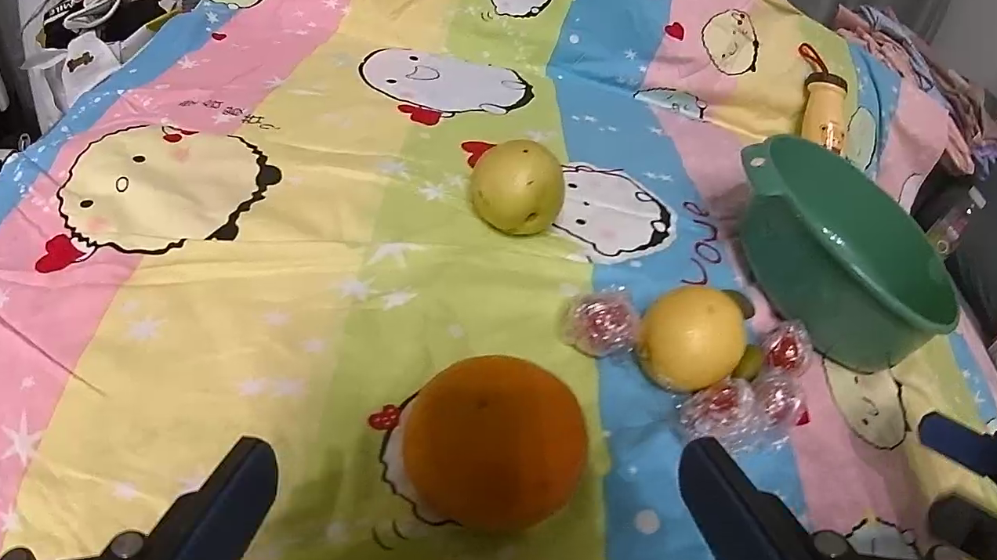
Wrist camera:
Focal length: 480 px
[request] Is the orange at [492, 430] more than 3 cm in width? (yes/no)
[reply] yes
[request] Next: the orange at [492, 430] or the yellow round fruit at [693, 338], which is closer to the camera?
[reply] orange
